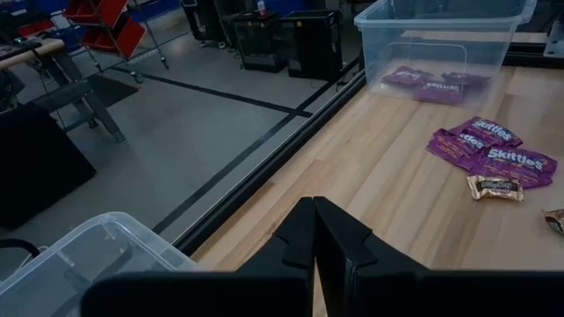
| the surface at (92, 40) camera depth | 345 cm. |
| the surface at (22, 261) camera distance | 154 cm. |
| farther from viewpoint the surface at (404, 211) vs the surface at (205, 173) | The surface at (205, 173). |
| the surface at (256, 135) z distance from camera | 210 cm. |
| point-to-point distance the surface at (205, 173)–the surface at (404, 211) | 165 cm. |
